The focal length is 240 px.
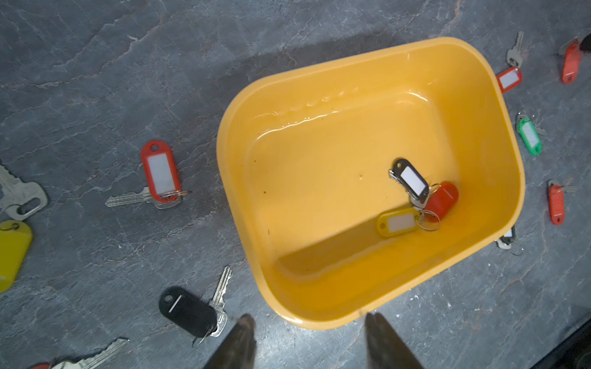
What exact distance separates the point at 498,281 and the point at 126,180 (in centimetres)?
39.3

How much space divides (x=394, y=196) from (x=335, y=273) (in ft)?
0.313

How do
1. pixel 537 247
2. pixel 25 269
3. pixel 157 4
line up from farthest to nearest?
1. pixel 537 247
2. pixel 157 4
3. pixel 25 269

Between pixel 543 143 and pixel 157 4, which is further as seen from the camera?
pixel 543 143

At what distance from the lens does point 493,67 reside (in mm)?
290

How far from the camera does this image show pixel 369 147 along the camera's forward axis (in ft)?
0.791

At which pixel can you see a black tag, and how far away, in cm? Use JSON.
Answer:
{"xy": [409, 181], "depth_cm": 24.2}

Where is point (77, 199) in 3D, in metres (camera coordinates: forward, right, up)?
(0.193, -0.164, -0.011)

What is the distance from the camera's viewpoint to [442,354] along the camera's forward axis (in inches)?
9.57

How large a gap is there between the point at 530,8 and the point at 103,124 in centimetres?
51.7

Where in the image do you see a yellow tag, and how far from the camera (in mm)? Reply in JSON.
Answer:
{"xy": [396, 221], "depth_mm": 236}

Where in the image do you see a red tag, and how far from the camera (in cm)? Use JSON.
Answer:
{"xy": [441, 199], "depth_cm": 24.7}

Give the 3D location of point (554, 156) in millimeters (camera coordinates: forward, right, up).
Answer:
(299, 347, 35)

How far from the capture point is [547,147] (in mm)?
298

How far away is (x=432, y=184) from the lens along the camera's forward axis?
249mm

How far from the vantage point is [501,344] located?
25.9 centimetres

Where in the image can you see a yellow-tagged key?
(0, 257)

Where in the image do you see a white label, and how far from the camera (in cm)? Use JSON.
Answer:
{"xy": [161, 172], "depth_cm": 20.2}

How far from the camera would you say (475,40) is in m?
0.287

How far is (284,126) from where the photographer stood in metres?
0.225

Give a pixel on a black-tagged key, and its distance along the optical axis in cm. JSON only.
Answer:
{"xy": [188, 311], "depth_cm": 19.7}

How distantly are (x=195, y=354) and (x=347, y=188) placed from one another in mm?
185

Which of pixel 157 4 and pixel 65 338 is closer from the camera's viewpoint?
pixel 65 338
